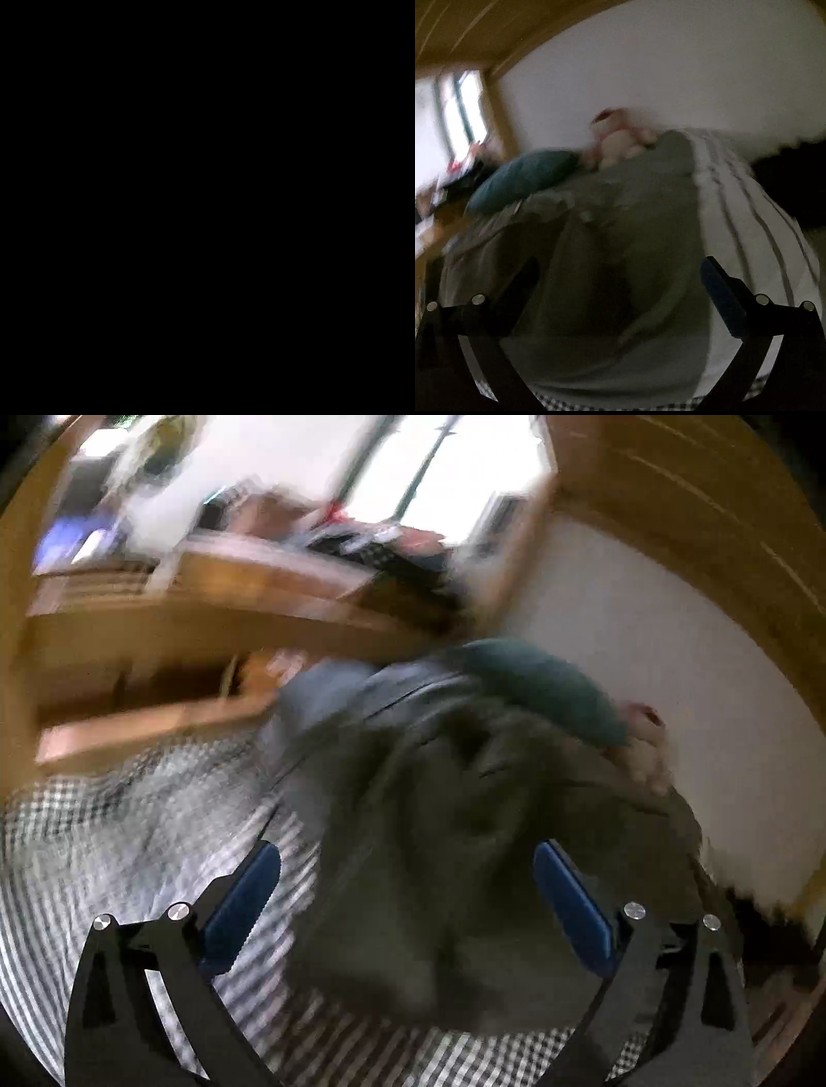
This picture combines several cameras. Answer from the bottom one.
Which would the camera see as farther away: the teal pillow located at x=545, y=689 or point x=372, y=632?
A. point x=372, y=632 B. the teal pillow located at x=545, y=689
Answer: B.
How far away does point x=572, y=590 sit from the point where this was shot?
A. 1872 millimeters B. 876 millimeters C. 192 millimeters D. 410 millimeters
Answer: B.
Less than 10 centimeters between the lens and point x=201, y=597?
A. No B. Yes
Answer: A.
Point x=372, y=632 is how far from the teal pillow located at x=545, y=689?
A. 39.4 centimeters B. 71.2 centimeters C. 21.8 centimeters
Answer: A.
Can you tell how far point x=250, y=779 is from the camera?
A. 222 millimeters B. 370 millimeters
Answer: B.
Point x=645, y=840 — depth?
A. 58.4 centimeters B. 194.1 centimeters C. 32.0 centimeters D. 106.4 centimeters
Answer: C.
